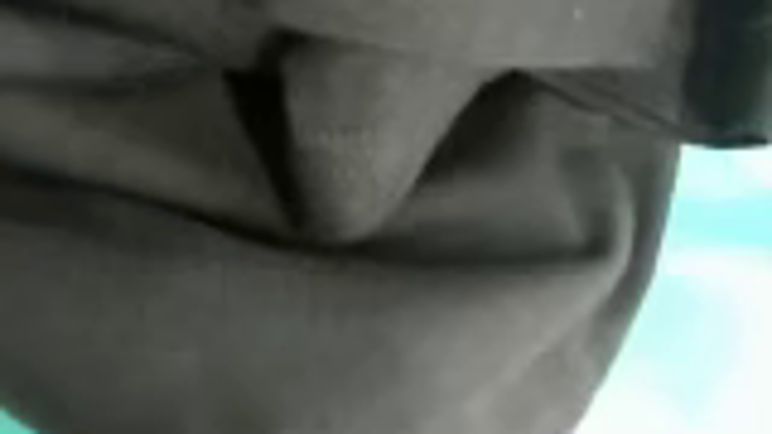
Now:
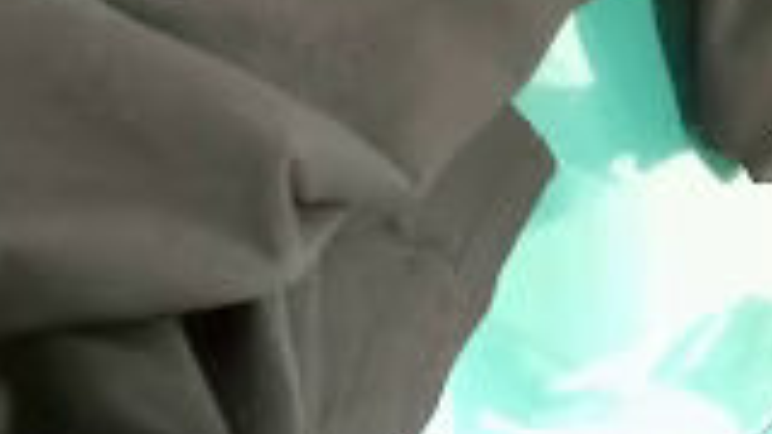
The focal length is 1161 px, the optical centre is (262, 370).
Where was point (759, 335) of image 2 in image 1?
out of view
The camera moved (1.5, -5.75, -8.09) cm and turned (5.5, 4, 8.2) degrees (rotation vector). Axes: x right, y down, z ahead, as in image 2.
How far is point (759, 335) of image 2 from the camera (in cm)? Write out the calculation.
Match in image 1: out of view, so can't triangulate
Depth ≈ 56.9 cm
